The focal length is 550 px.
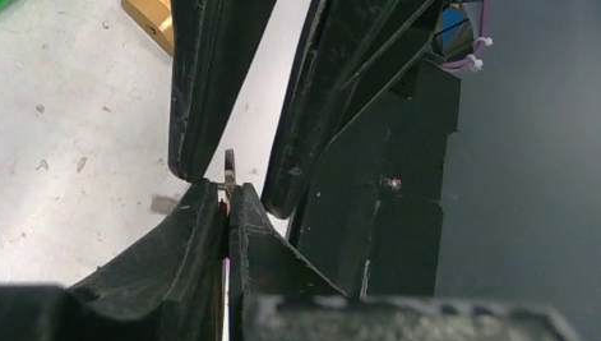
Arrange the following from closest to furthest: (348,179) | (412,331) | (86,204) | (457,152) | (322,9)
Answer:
(412,331), (322,9), (86,204), (348,179), (457,152)

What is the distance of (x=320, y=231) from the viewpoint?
433 mm

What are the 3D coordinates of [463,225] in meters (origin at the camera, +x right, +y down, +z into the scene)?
(0.144, 0.048, 0.514)

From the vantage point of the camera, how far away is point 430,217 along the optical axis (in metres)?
0.493

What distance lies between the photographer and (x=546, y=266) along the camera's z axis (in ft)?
1.833

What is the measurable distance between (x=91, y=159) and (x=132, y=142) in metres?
0.030

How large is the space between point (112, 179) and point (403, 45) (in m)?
0.247

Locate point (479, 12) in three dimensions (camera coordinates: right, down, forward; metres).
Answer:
(0.187, -0.167, 0.590)

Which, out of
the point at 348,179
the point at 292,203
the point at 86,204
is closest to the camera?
the point at 292,203

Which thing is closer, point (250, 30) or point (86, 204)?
point (250, 30)

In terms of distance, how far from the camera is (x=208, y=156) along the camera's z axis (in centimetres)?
16.0

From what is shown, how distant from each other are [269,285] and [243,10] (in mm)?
90

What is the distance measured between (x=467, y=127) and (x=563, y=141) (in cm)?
14.1

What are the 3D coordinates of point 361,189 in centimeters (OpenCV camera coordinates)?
(4.8, 1.5, 46.0)

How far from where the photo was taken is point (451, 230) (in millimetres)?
504

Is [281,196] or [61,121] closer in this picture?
[281,196]

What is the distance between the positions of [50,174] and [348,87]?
0.854ft

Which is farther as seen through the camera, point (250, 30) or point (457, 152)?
point (457, 152)

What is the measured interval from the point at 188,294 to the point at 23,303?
0.150ft

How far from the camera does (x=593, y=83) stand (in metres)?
0.671

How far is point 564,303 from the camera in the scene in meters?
0.560

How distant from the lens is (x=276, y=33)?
0.452 meters

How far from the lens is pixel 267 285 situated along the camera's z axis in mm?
81
